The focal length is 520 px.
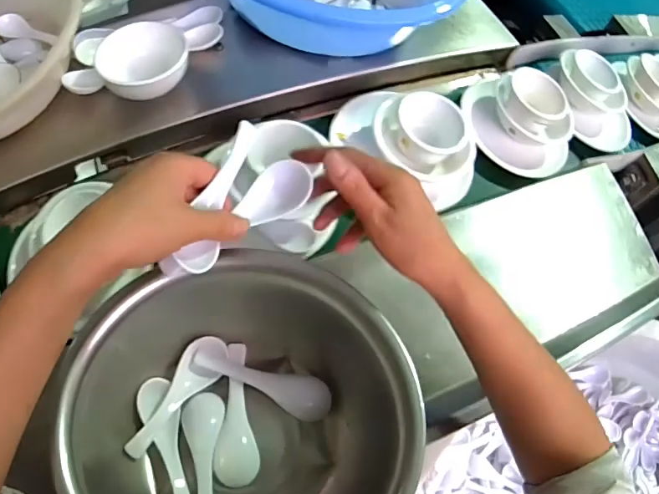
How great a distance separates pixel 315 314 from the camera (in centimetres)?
42.7

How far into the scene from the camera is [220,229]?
0.315 m

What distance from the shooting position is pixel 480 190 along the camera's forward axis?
0.575m

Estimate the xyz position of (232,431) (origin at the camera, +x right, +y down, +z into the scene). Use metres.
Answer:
(-0.075, 0.147, 0.388)

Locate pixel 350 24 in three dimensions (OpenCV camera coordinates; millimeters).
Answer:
(30, -233, 506)

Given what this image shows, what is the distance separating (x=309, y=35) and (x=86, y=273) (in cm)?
43.3

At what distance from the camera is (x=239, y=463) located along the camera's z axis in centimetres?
37.5

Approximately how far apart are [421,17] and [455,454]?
0.621 m

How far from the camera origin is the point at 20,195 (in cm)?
49.2

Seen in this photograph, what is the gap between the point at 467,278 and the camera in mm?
339

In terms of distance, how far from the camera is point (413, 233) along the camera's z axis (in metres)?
0.343

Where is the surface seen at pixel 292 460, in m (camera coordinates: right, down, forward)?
(-0.026, 0.169, 0.384)

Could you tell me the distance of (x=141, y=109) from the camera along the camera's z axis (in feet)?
1.812

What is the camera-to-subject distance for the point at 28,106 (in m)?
0.446
